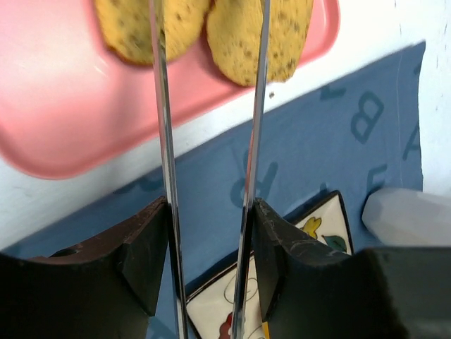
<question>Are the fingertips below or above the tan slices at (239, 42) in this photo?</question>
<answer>The fingertips appear below the tan slices at (239, 42) in the photo.</answer>
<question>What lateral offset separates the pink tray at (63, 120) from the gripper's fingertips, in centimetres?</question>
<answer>Close to 10 cm to the left.</answer>
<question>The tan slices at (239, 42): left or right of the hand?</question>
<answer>I'd say right.</answer>
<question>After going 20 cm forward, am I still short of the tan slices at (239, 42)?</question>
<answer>nope</answer>
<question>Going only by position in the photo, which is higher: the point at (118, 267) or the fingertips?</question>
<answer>In the photo, the fingertips appear higher than the point at (118, 267).</answer>
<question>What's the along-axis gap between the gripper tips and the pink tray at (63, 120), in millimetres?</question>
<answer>Approx. 62 mm.</answer>
